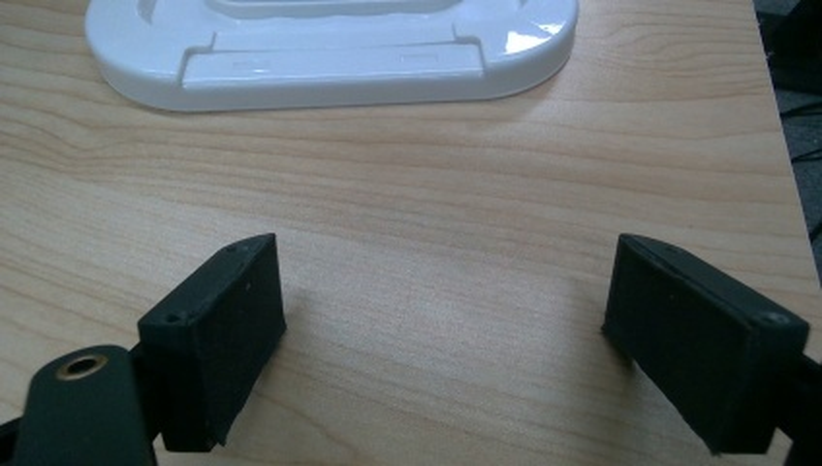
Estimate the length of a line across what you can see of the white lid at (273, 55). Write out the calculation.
Actual size ≈ 15.3 cm
Edges: (95, 55), (569, 55)
Size in pixels = 569 - 95 = 474 px
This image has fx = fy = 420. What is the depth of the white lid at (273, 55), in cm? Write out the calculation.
Distance from the camera = focal length · actual size / size in pixels = 420 · 15.3 / 474 = 13.6 cm
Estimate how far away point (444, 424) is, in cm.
9.1
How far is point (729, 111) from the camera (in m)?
0.14
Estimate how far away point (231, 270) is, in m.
0.07
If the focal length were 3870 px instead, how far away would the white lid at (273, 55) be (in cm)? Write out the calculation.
Distance from the camera = focal length · actual size / size in pixels = 3870 · 15.3 / 474 = 124.9 cm
